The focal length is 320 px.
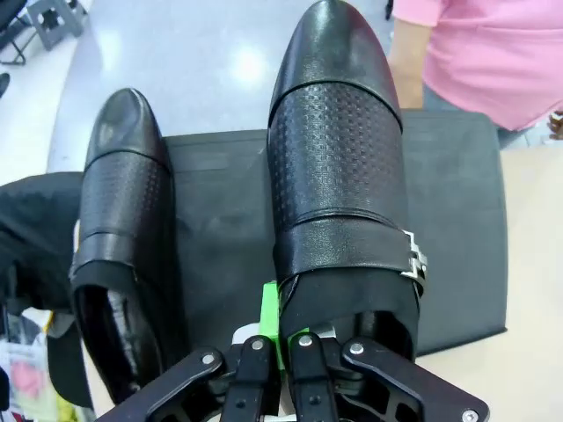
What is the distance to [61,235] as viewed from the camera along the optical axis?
559 millimetres

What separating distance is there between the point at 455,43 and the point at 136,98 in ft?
1.447

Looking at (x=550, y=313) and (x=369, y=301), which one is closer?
(x=369, y=301)

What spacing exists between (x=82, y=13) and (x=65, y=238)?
2107 millimetres

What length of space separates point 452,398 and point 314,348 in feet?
0.155

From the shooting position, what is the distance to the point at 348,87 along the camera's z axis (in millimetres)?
149

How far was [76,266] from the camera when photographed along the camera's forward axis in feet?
0.617

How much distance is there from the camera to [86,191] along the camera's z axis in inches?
8.85

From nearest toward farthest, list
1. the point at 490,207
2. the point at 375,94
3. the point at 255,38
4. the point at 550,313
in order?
the point at 375,94
the point at 490,207
the point at 550,313
the point at 255,38

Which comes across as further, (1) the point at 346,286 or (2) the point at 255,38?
(2) the point at 255,38

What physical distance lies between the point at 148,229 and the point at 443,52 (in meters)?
0.485

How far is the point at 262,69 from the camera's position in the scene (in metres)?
1.541

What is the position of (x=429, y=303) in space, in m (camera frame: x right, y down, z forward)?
(0.147, 0.088, 0.291)

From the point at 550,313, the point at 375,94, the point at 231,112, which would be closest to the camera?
the point at 375,94

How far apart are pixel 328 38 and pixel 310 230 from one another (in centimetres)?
11.2

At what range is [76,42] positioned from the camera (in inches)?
65.49

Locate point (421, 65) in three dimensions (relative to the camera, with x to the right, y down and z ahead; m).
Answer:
(0.221, -0.240, 0.438)

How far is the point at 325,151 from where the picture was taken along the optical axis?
14.1cm

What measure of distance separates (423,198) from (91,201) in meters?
0.298

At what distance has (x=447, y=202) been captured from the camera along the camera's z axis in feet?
0.973

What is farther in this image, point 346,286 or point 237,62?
point 237,62

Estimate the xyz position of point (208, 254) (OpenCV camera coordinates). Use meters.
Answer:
(-0.066, 0.034, 0.276)

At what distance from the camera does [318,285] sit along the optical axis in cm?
12.0
